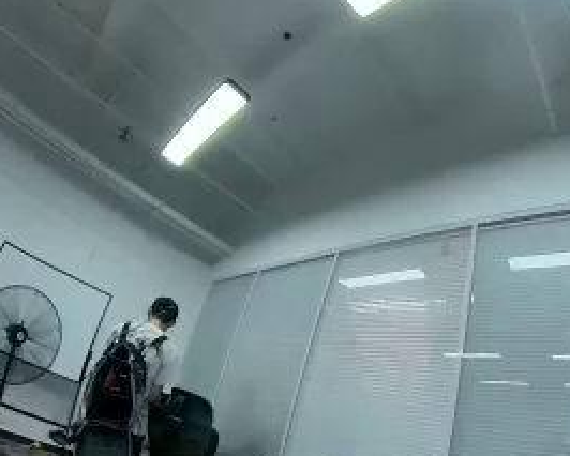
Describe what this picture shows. A tilted view of a room shows a person in a white top and dark cap wearing a black backpack, with a large fan to the left, glass panels with blinds to the right, and lights on the ceiling.
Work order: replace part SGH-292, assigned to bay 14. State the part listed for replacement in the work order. The part to be replaced is SGH-292.
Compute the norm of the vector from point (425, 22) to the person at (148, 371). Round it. 3.1 m
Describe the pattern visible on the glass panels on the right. The panels show fine, closely spaced horizontal lines from the blinds.
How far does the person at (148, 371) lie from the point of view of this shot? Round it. 2.1 m
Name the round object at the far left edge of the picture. It is a large black fan.
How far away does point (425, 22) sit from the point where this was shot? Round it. 2.2 m
